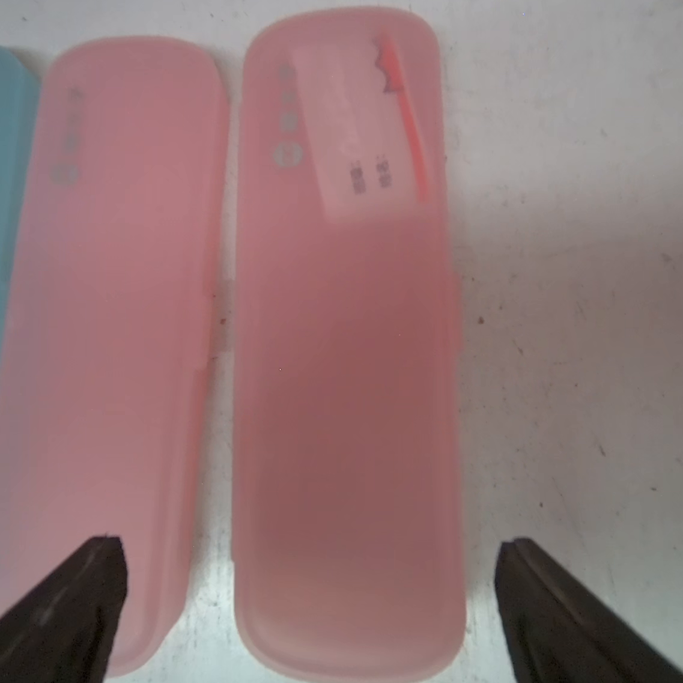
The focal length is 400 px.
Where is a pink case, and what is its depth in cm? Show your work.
Location: (102, 379)
Edge pixels: (4, 338), (206, 366)
Span in pixels = √((206 - 4)² + (366 - 338)²) = 204 px
True span ≈ 8.0 cm
Depth = focal length · true span / span in pixels = 400 · 8.0 / 204 = 15.7 cm
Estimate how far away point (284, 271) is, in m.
0.149
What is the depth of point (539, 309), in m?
0.148
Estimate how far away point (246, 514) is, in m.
0.142
